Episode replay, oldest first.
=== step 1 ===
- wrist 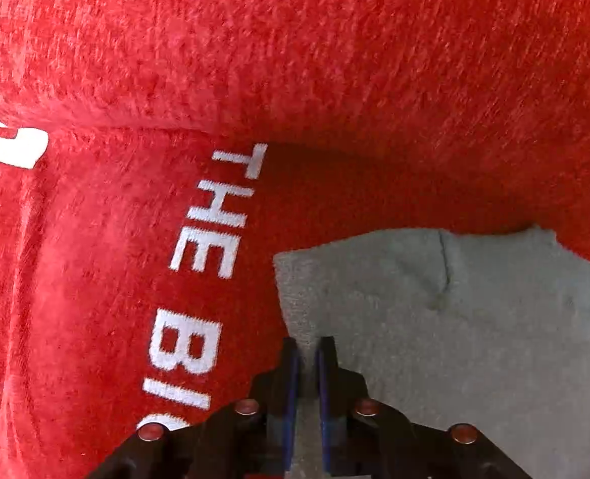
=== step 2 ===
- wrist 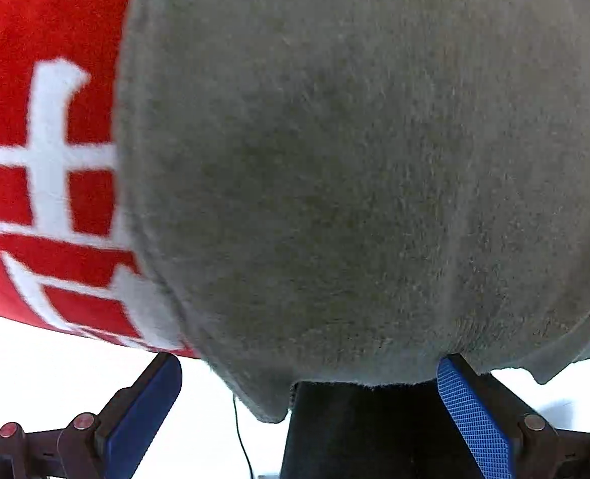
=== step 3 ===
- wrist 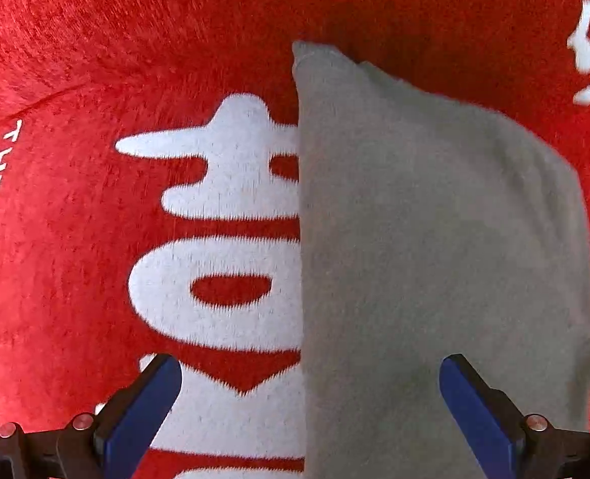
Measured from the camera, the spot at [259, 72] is two hundred two millimetres away.
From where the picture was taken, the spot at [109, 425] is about sixty-five millimetres away.
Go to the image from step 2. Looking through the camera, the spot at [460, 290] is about eighty-seven millimetres away.
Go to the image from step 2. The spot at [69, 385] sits five hundred fifty millimetres from the camera.
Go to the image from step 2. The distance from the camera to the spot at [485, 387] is seventy-five millimetres.
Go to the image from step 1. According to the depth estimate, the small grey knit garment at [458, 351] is one hundred forty-two millimetres from the camera.
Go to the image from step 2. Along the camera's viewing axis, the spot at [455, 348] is one hundred millimetres out.
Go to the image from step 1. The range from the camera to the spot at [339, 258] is one hundred sixty-one millimetres.
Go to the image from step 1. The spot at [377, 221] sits one hundred ninety-one millimetres from the camera.
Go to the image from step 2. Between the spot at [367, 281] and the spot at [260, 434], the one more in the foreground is the spot at [367, 281].
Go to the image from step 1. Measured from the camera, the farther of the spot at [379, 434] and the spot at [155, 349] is the spot at [155, 349].
